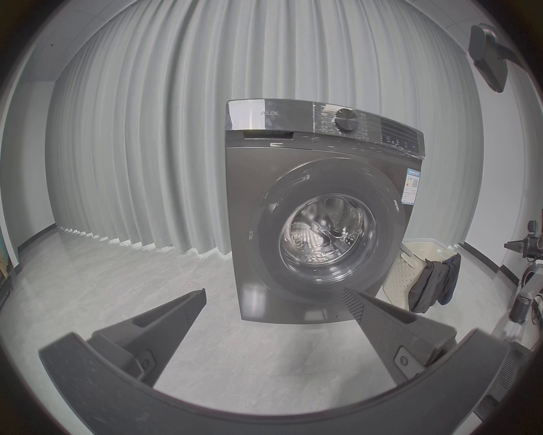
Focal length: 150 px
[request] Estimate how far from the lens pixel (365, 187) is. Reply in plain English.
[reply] Somewhere near 32.7cm.
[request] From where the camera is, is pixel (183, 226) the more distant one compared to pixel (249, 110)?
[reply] Yes.
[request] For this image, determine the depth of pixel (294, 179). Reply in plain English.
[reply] 33.2cm from the camera.
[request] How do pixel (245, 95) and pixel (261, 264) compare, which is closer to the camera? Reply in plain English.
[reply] Closer: pixel (261, 264)
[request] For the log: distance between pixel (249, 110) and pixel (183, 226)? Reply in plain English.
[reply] It comes to 99.8cm.
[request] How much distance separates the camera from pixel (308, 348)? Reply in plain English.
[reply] Approximately 47.7cm.
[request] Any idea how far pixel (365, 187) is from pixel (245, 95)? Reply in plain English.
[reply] Somewhere around 80.5cm.
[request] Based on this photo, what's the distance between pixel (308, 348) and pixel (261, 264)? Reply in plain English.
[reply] 45.2cm or so.
